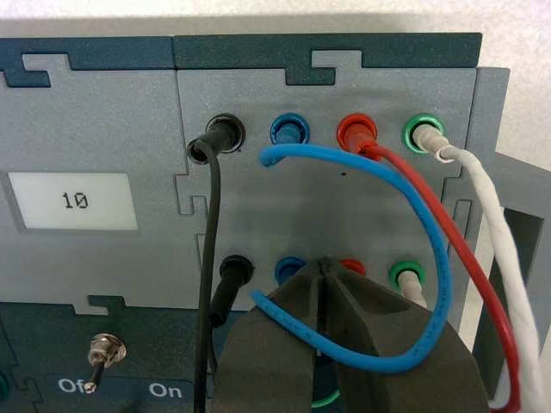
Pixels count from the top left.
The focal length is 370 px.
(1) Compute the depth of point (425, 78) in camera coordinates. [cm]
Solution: 11.3 centimetres
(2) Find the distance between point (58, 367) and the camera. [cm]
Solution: 18.6 centimetres
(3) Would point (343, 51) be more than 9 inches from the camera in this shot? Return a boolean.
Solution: false
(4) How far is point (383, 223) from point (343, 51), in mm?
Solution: 62 millimetres
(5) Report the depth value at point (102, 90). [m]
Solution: 0.128 metres
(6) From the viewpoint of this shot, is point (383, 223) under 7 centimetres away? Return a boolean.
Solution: false
